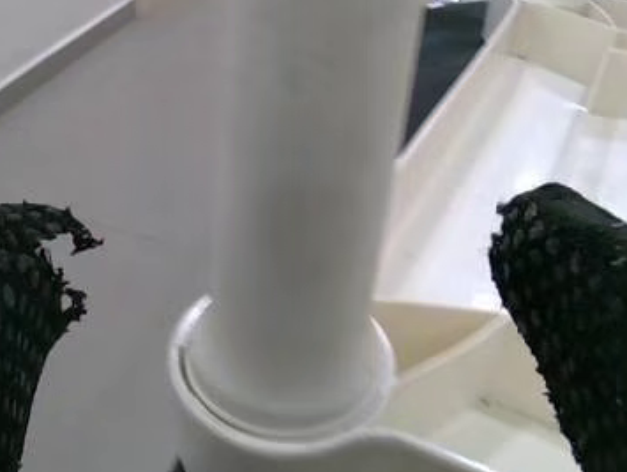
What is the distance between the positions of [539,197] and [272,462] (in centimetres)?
9.0

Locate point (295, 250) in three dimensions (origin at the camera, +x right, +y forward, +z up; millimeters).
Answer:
(-4, 146, -3)

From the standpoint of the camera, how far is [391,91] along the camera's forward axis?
133 mm

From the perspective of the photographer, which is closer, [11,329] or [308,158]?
[11,329]

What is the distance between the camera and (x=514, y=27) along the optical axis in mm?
382

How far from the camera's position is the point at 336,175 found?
5.40 inches

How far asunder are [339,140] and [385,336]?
0.075 m

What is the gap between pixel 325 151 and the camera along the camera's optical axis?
134 millimetres

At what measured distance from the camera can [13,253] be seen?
0.265ft

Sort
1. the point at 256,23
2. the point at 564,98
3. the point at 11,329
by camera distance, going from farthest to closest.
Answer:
1. the point at 564,98
2. the point at 256,23
3. the point at 11,329

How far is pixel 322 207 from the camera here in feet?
0.461

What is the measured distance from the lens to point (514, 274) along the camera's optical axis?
9.8cm

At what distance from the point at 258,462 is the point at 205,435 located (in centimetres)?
1.3

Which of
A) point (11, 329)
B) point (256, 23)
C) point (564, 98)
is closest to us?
point (11, 329)

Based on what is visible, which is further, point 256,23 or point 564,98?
point 564,98

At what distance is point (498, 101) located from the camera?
351mm

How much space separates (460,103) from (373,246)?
0.582ft

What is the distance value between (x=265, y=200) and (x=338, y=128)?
2.1cm

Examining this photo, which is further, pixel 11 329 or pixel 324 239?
pixel 324 239

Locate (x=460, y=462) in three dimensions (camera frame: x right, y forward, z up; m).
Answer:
(0.029, 0.154, -0.046)

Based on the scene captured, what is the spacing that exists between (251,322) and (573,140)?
0.741 feet

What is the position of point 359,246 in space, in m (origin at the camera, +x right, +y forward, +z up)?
(0.009, 0.150, -0.002)

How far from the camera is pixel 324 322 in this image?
0.157 metres
